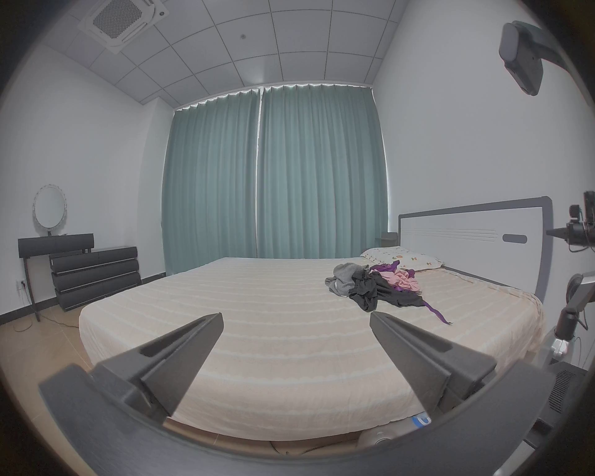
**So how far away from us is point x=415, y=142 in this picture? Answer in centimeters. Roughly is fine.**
approximately 118 centimeters

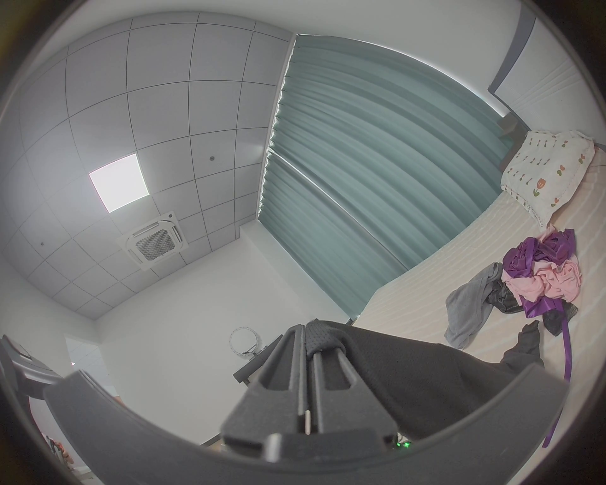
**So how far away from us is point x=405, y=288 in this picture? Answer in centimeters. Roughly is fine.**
approximately 112 centimeters

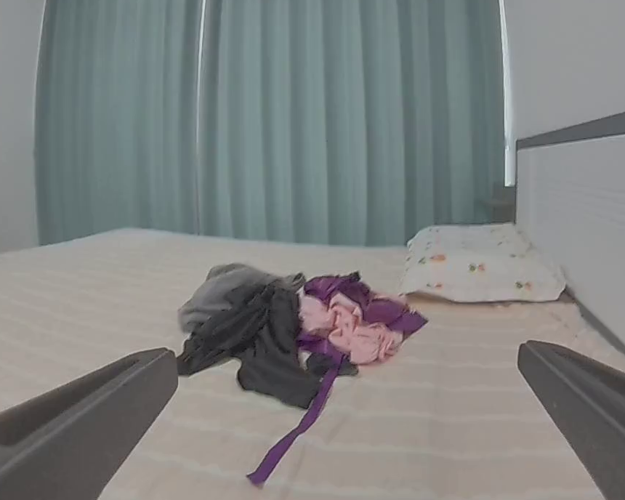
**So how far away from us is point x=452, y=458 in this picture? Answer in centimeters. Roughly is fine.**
approximately 44 centimeters

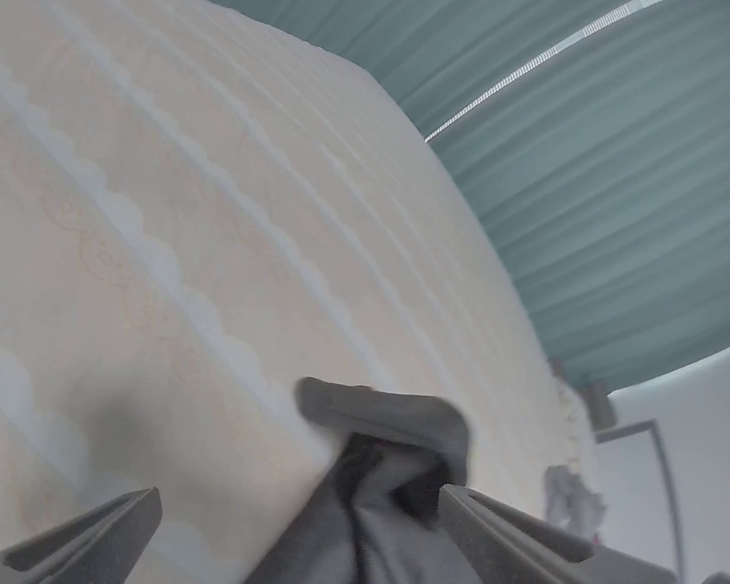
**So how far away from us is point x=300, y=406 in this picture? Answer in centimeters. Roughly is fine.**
approximately 14 centimeters

